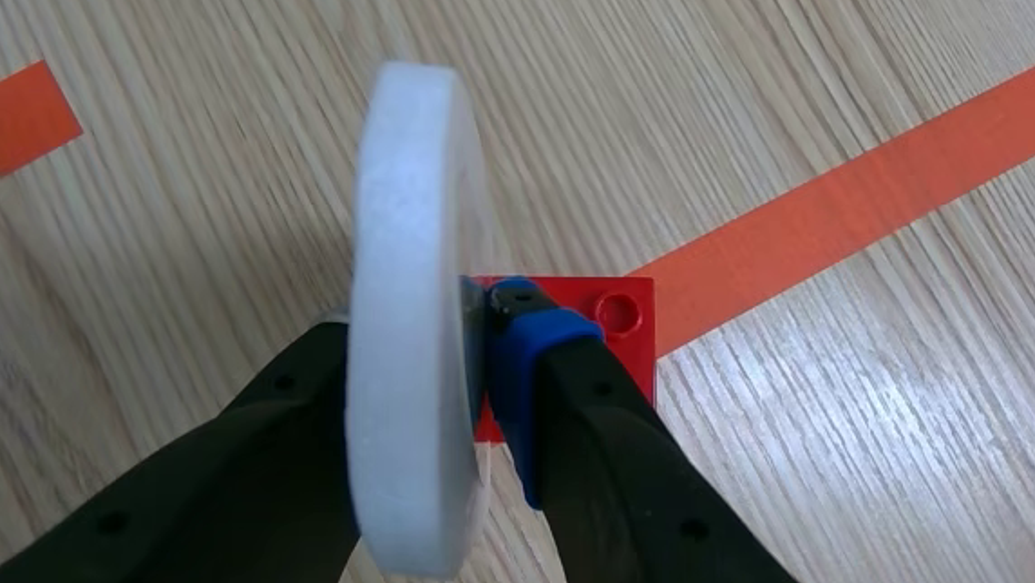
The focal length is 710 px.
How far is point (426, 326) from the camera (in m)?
0.074
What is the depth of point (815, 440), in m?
0.167
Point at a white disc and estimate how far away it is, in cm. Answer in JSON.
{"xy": [426, 223], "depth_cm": 7.5}
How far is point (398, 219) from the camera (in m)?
0.074
